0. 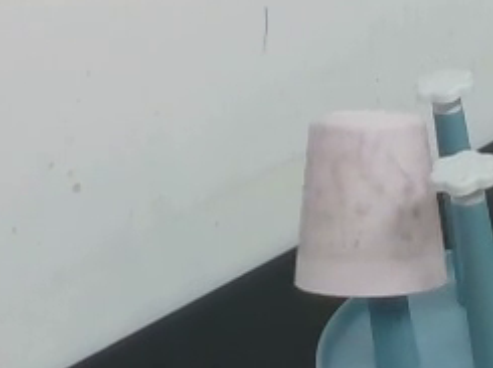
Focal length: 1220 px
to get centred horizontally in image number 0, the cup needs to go left.
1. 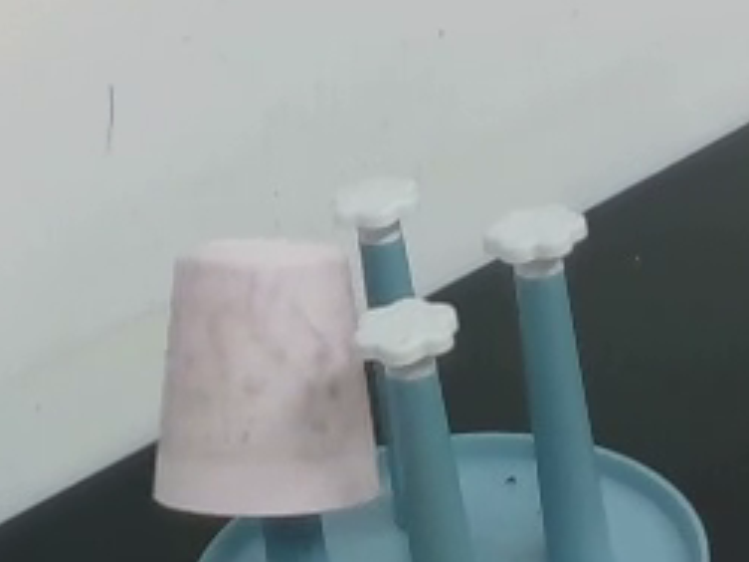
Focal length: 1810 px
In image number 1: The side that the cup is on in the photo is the left.
